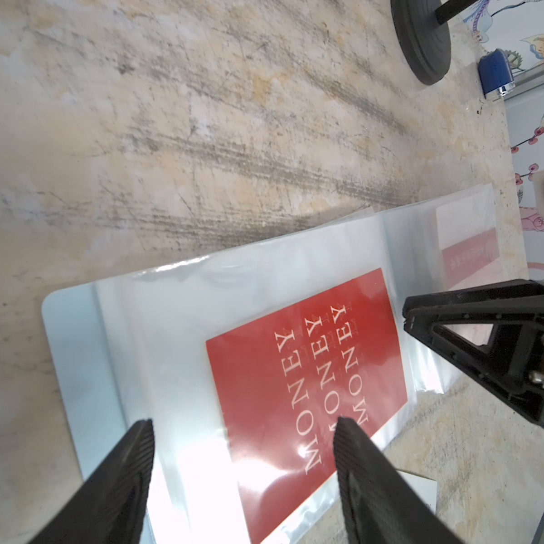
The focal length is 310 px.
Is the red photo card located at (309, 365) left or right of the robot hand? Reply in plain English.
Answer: To bring the tool in line with the red photo card located at (309, 365), nudge it right.
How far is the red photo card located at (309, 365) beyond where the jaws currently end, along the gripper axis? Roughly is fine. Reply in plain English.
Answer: Looking down the gripper's axis, the fingertips are behind the red photo card located at (309, 365) by 2 in.
